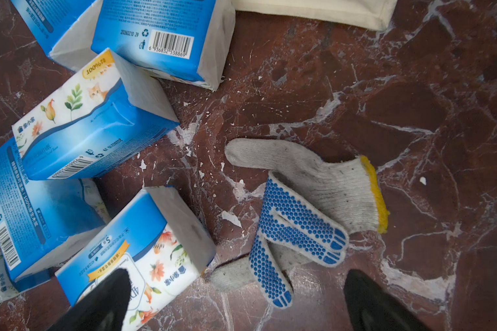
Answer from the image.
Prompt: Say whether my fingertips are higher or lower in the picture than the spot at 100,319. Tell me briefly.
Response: The fingertips are higher in the picture.

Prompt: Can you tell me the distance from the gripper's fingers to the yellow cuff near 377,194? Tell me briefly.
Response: Around 19.0 cm, I'd say.

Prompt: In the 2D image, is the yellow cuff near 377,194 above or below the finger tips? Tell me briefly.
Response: The yellow cuff near 377,194 appears above the finger tips in the 2D image.

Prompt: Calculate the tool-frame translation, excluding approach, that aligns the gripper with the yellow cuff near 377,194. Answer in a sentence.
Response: It's 14.1 cm to the right and 4.6 cm down.

